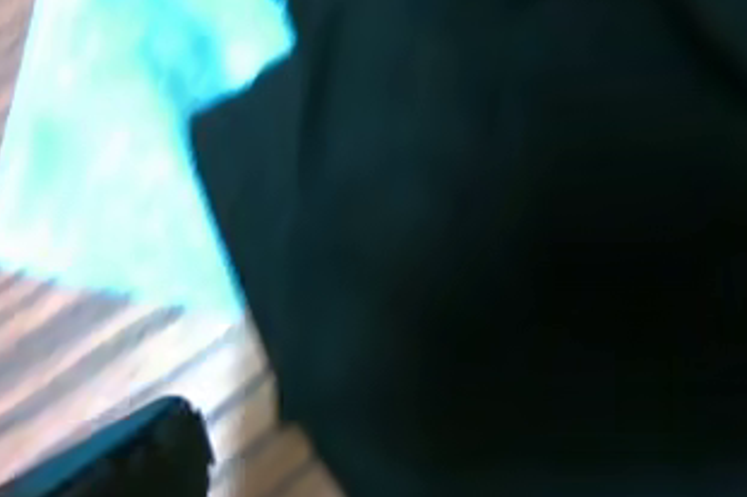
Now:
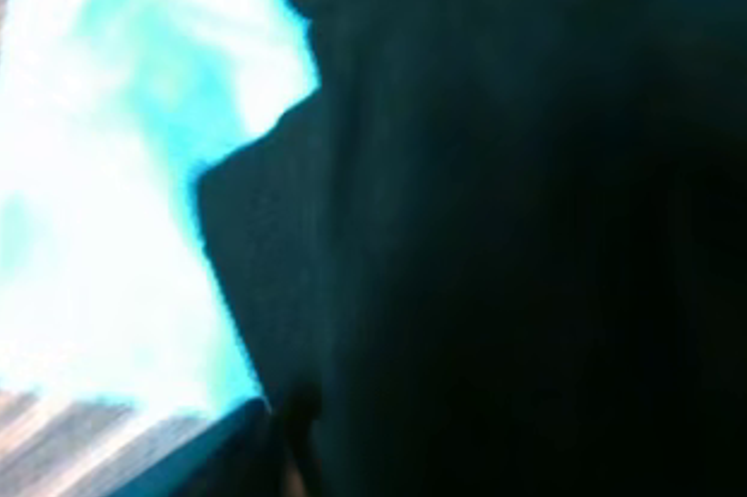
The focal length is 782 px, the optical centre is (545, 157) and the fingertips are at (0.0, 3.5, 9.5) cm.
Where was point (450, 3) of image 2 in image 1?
out of view
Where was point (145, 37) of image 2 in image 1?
[152, 3]
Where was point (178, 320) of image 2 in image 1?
[171, 226]
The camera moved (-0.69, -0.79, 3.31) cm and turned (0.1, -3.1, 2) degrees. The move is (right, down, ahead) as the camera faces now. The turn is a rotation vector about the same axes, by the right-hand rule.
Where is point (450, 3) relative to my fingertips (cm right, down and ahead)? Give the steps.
In image 1: out of view, so can't triangulate
Depth by eye ≈ 10.7 cm
Right of the camera = (x − centre x) × depth / focal length = (450 − 545) × 10.7 / 782 = -1.3 cm
Down from the camera = (y − centre y) × depth / focal length = (3 − 157) × 10.7 / 782 = -2.1 cm
Offset = (right, down, depth) − fingertips = (-1.3, -2.1, 10.7) − (0.0, 3.5, 9.5) = (-1.3, -5.6, 1.2) cm
Between the fingers? no
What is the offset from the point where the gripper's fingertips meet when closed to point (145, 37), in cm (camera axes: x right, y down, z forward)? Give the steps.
In image 1: (152, 3)
Lens distortion: small
Corrected for the turn = (152, 3) rotated by (-0.1, 3.1, -2) degrees = (199, 21)
Disparity in x = 199 − 145 = 54 px
Pixels from centre = 199 − 545 = -346 px
Depth = (focal length × move right − pixels from centre × move ahead) / disparity = (782 × (-0.69) − (-346) × 3.31) / 54 = (-539.58 − (-1145.26)) / 54 = 605.68 / 54 = 11.2 cm
Right of the camera = (x − centre x) × depth / focal length = (145 − 545) × 11.2 / 782 = -5.7 cm
Down from the camera = (y − centre y) × depth / focal length = (37 − 157) × 11.2 / 782 = -1.7 cm
Offset = (right, down, depth) − fingertips = (-5.7, -1.7, 11.2) − (0.0, 3.5, 9.5) = (-5.7, -5.2, 1.7) cm
Between the fingers? no
